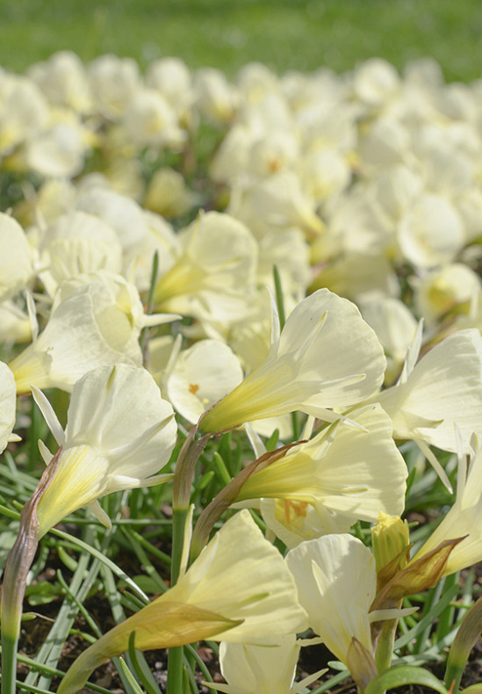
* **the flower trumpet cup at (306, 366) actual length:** 4 cm
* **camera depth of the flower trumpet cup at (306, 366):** 25 cm
